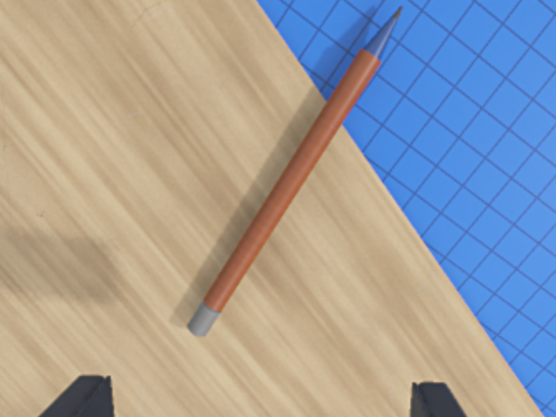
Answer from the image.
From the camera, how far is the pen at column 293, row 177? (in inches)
Somewhere near 6.8 in.
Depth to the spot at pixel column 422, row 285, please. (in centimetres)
The spot at pixel column 422, row 285 sits about 18.6 cm away.
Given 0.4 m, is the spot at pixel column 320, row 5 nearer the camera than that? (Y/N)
Y
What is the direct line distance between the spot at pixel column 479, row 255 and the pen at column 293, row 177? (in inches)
~3.0 in
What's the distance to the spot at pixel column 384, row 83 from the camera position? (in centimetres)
Roughly 17.6 cm from the viewpoint.
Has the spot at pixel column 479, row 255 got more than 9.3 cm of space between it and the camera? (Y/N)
Y
